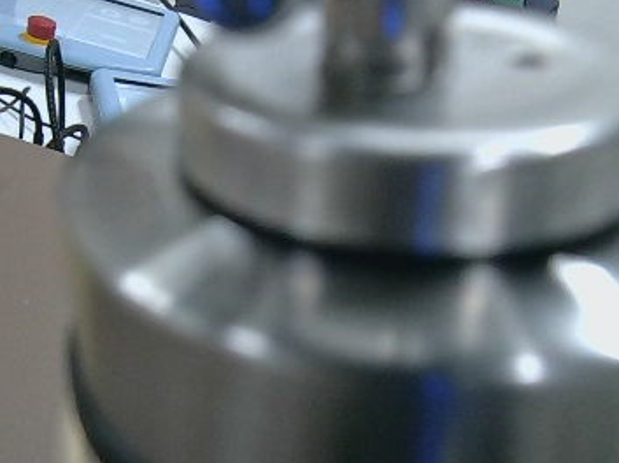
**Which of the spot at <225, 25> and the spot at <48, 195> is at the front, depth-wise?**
The spot at <225, 25>.

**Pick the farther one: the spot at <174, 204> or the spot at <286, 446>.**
The spot at <174, 204>.

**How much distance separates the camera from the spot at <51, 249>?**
41cm.

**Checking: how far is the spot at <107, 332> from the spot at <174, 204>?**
7cm.

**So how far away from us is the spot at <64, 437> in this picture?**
31cm.

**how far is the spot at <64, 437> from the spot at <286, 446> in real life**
11cm.

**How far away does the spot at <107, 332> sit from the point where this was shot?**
28cm.

